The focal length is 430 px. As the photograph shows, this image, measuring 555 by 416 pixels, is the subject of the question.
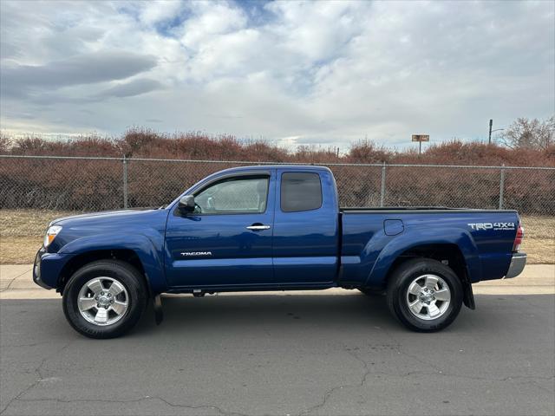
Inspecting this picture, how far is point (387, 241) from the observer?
15.5ft

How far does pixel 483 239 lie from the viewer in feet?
15.8

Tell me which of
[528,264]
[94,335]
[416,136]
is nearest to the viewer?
[94,335]

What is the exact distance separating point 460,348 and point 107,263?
12.4 feet

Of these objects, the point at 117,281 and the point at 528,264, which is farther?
the point at 528,264

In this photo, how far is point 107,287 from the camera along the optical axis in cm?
464

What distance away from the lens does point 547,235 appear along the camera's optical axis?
11.3m

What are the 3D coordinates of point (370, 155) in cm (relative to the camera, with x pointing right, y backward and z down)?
(371, -1697, -209)

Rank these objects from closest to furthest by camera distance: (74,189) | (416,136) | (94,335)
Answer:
1. (94,335)
2. (74,189)
3. (416,136)

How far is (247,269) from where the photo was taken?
15.1 ft

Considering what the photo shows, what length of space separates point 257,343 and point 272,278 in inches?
27.8

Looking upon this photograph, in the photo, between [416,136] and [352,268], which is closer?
[352,268]

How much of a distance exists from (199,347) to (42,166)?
10908 mm

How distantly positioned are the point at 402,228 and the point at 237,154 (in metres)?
11.8

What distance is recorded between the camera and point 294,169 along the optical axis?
4996 millimetres

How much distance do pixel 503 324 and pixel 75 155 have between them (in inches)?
545

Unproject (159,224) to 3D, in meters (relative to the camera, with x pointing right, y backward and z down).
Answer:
(-1.27, -4.58, 0.18)

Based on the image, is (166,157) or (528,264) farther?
(166,157)

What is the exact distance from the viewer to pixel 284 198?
4816 millimetres

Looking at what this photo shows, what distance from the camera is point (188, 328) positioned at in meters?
4.90

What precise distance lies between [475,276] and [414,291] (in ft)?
2.39

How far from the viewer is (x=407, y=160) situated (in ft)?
54.8

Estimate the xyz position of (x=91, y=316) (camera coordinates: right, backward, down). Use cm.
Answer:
(-200, -458, 117)
